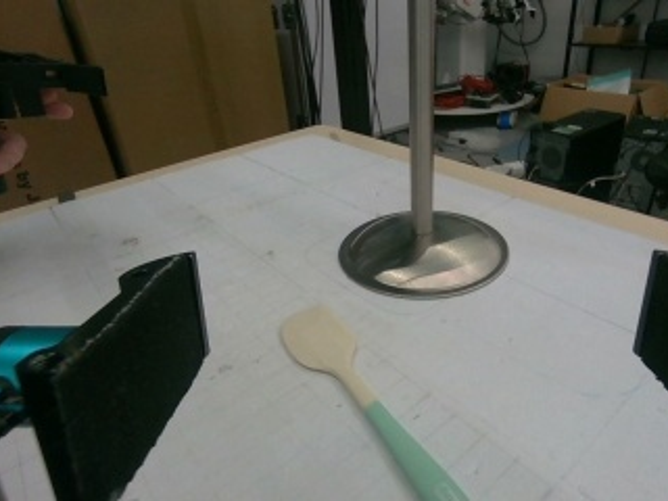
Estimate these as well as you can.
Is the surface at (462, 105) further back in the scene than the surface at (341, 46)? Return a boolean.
true
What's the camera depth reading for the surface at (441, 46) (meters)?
2.97m
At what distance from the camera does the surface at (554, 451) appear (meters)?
0.21m
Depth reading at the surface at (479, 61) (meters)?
3.04m
